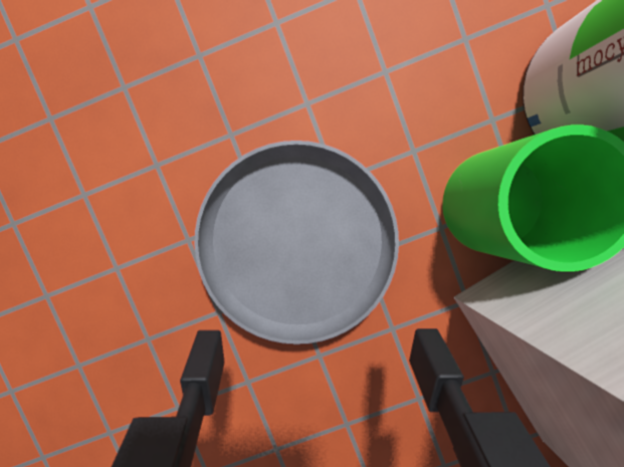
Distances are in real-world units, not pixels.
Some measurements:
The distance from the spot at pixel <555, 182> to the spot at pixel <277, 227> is 5.6 inches.
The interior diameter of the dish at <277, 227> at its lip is 3.9 inches.
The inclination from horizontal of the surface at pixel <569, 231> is 90°.
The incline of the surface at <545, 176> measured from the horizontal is 90°.
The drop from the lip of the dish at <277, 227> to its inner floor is 0.5 inches.
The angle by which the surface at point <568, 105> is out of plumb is 0°.
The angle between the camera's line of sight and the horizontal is 86°.
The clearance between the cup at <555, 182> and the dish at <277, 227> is 1.2 inches.
